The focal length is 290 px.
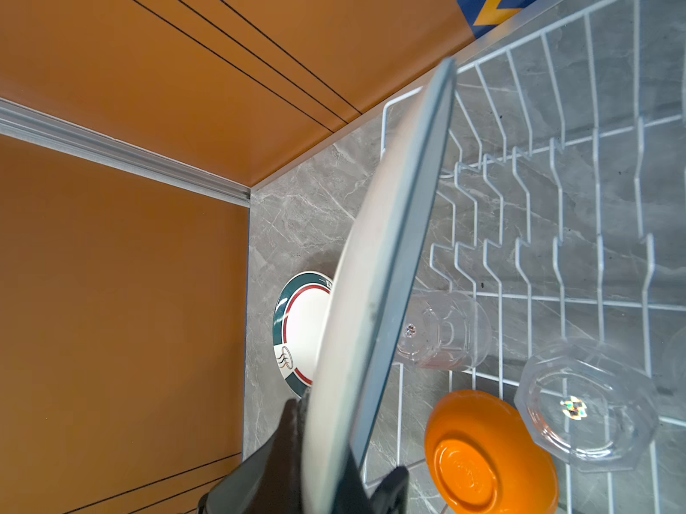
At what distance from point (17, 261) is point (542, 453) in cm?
76.5

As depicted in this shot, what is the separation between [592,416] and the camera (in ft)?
0.69

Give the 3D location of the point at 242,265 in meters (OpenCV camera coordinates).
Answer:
(-0.281, 0.022, 0.766)

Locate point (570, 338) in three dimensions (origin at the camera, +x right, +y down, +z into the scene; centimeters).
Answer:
(21.2, 7.2, 30.2)

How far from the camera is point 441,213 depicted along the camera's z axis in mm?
411

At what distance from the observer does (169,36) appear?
371mm

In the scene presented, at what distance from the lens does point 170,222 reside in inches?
25.17

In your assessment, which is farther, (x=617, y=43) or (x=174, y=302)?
(x=174, y=302)

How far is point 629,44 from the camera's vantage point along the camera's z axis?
31.3 centimetres

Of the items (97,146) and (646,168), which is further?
(97,146)

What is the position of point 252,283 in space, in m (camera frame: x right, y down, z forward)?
(-0.225, 0.060, 0.689)

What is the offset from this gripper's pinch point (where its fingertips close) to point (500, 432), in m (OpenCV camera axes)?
(0.150, 0.099, 0.185)

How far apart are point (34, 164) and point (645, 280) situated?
870mm

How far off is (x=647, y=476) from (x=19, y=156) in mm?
914

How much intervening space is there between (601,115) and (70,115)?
791 millimetres

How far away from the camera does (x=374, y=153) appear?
50.0 centimetres

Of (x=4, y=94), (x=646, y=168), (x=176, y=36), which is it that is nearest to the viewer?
(x=646, y=168)

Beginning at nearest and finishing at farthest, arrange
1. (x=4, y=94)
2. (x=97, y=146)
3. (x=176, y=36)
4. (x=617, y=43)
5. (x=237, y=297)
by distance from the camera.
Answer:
(x=617, y=43)
(x=176, y=36)
(x=4, y=94)
(x=97, y=146)
(x=237, y=297)

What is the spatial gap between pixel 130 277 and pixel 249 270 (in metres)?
0.26

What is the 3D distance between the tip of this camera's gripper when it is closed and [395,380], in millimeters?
357

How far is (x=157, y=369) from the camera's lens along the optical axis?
1.897 feet

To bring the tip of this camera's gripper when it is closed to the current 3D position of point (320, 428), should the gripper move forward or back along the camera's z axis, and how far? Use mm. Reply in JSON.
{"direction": "back", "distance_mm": 43}

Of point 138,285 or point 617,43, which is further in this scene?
point 138,285

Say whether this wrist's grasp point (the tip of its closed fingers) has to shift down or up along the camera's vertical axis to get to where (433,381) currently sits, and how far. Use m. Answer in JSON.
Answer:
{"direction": "down", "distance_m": 0.100}

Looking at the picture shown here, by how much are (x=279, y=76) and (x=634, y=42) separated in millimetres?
421

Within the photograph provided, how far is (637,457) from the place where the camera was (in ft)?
0.65

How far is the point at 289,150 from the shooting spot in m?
0.65
